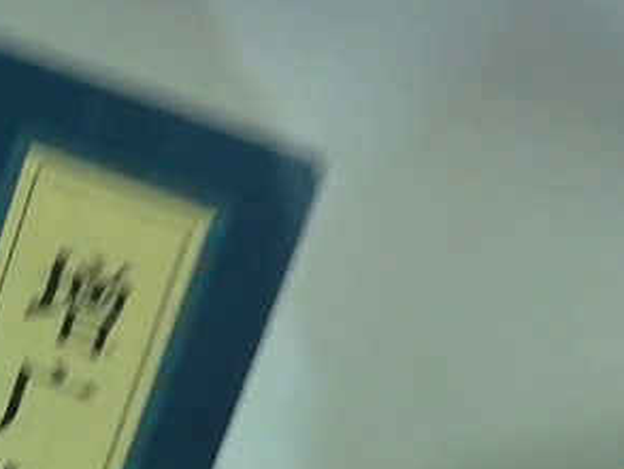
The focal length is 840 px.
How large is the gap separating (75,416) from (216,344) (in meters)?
0.03

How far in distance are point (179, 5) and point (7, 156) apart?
1.57 inches

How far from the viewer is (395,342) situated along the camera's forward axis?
0.15 meters

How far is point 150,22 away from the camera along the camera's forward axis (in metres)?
0.14

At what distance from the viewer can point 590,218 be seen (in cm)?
15.5

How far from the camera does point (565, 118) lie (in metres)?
0.15

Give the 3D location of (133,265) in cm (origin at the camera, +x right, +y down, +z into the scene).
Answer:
(-2.8, 0.5, 13.0)

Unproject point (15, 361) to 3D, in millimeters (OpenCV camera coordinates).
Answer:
(-47, 20, 128)

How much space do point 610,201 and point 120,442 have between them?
0.315 ft

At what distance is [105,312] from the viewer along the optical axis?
12.9cm

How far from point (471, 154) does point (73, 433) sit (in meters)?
0.08

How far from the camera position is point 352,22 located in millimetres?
150

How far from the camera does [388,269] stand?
5.90 inches

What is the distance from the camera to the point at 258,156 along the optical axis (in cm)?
13.3

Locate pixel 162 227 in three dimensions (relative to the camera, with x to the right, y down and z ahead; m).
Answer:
(-0.023, -0.001, 0.131)

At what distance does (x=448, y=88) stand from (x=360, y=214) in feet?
0.09

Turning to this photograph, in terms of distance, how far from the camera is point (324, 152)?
14.9 cm

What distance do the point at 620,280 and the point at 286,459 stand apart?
2.70 inches
